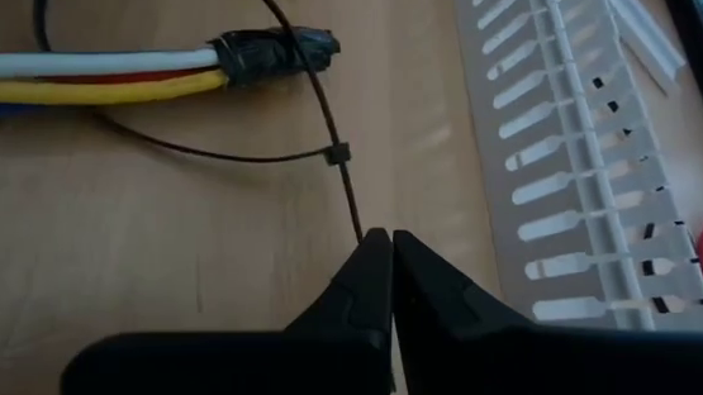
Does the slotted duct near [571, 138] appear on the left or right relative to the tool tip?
right
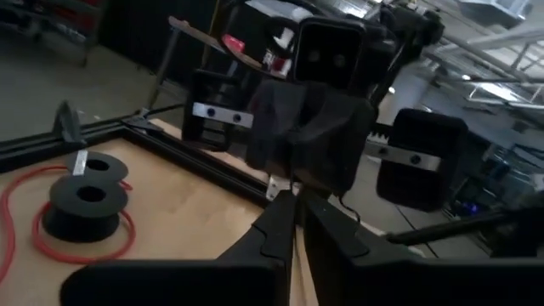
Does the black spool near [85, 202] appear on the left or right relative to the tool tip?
left
